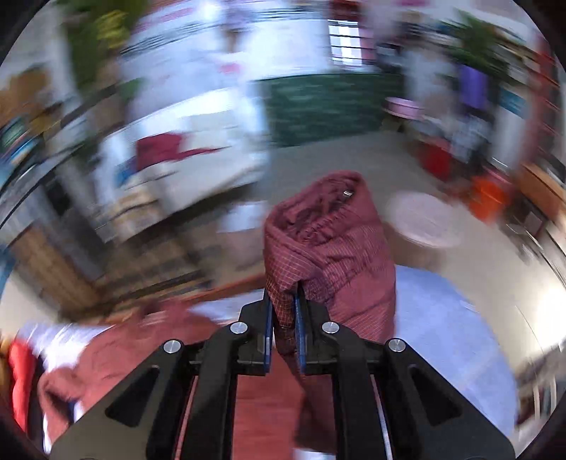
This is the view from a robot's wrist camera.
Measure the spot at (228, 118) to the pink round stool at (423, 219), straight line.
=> About 1.36 m.
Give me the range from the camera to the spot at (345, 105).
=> About 1.81 m.
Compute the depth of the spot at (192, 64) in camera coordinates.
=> About 1.45 m.
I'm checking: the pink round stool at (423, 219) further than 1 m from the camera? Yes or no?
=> No.
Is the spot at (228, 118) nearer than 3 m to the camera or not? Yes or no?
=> Yes.
